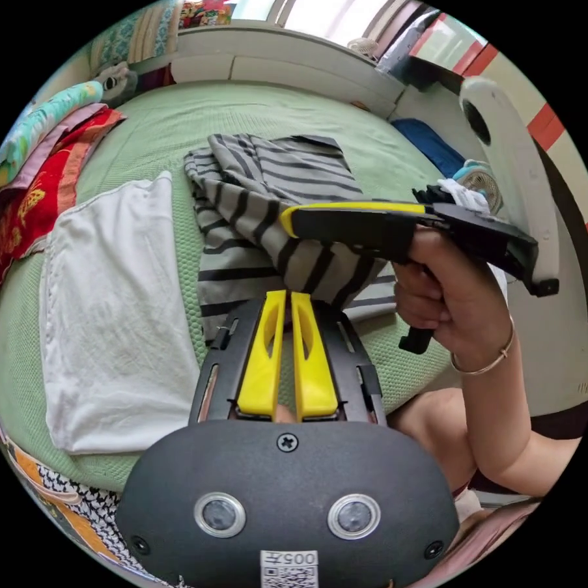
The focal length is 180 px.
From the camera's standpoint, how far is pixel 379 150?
0.508m

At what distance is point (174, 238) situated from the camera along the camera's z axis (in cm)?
19.9

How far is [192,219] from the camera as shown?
215 mm

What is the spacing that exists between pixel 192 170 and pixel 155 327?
0.810 feet

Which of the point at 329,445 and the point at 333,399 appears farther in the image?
the point at 333,399

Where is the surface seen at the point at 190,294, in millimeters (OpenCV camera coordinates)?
(-116, -1, 187)

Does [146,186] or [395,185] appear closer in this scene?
[146,186]

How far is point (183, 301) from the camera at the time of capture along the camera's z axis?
183mm

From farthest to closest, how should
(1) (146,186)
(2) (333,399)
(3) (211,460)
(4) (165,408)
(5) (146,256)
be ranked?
(1) (146,186) > (5) (146,256) > (4) (165,408) > (2) (333,399) > (3) (211,460)

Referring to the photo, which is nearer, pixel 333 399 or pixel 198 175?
pixel 333 399

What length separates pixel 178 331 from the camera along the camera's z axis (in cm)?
16.2

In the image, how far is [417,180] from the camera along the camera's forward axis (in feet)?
1.690

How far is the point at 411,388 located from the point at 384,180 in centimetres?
49.8

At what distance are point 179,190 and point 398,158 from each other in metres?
0.765

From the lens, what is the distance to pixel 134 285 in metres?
0.157

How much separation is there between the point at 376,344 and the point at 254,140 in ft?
1.288

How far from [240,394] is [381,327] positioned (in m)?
0.248

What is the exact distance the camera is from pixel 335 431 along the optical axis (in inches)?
1.86

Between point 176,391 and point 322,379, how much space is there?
171 mm

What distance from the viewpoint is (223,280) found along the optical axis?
0.597 ft

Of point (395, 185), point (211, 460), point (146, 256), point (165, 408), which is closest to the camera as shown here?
point (211, 460)

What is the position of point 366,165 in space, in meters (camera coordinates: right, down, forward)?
(0.196, -0.351, 0.411)

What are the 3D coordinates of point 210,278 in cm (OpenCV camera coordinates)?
(-8.6, -1.7, 17.7)
